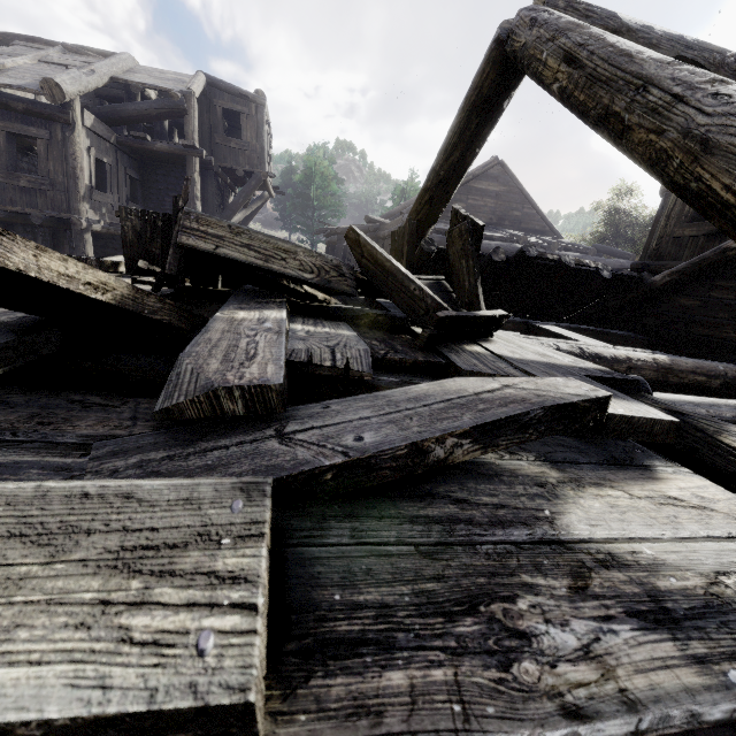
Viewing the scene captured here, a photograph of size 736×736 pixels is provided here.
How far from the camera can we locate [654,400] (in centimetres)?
205

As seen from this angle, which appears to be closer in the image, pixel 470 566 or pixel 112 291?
pixel 470 566

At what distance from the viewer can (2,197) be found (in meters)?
10.2

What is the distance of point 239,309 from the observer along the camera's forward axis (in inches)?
83.3

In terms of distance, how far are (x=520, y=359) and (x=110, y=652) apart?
213 centimetres

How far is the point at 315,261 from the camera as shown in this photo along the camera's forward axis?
236cm

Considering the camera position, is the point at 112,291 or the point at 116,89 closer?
the point at 112,291

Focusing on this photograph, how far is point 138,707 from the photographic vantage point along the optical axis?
395 millimetres

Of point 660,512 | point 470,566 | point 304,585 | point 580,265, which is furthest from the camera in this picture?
point 580,265

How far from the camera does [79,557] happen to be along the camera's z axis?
56 cm

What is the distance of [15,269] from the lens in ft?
3.00

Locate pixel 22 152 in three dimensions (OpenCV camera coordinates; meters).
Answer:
(-13.70, -8.55, 14.59)

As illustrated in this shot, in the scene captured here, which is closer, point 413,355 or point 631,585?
point 631,585

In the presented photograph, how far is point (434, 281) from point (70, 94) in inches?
478

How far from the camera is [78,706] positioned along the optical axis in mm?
392

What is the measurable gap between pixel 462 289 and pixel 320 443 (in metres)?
2.40

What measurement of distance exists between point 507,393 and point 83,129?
47.0ft

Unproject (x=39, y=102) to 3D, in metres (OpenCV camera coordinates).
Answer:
(-8.75, -7.06, 9.80)

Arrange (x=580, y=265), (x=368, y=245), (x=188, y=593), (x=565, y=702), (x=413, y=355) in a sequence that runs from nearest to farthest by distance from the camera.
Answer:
(x=188, y=593)
(x=565, y=702)
(x=413, y=355)
(x=368, y=245)
(x=580, y=265)

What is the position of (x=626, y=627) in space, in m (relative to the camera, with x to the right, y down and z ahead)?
(0.51, 0.52, 0.73)

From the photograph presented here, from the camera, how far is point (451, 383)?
143cm

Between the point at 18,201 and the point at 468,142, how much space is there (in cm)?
1257

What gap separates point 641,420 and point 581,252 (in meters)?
19.2
